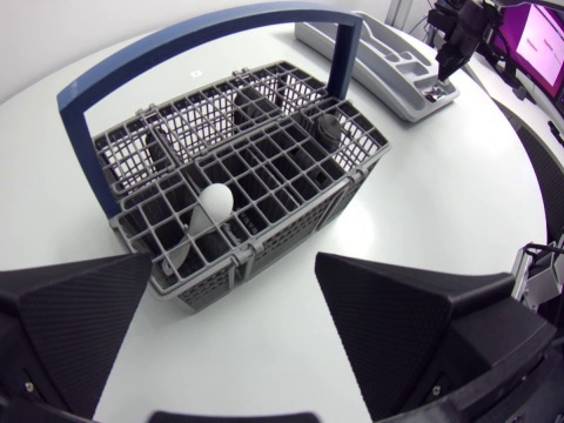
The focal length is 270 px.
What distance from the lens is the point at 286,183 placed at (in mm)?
178

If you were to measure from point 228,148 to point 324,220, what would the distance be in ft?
0.418

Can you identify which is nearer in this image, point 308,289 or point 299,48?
point 308,289

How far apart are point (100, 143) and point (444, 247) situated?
413 millimetres

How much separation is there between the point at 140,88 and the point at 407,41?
0.645 m

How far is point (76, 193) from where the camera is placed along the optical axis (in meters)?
0.266

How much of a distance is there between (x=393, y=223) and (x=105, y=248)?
1.131ft

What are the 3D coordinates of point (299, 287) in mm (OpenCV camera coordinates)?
(19, 77, 266)

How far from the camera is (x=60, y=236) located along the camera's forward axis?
0.236 m

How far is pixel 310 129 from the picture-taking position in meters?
0.212

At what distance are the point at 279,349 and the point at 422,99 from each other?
0.478 metres

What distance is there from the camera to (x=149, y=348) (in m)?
0.209

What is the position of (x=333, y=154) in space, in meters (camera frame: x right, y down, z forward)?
(0.040, -0.043, 0.201)

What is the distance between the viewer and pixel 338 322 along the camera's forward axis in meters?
0.099

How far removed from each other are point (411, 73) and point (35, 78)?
0.893 metres

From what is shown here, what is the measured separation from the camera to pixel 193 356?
0.707 feet

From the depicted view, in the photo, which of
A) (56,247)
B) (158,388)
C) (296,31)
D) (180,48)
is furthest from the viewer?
(296,31)

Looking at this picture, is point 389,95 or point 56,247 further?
point 389,95

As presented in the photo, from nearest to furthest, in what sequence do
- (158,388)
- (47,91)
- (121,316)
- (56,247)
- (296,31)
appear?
(121,316), (158,388), (56,247), (47,91), (296,31)

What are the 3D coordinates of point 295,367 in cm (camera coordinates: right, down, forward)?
(1.9, 15.0, 22.7)

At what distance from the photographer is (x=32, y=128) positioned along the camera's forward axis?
0.299 meters

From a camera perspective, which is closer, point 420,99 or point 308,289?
point 308,289

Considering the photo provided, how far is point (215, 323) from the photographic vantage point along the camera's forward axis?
0.235 meters
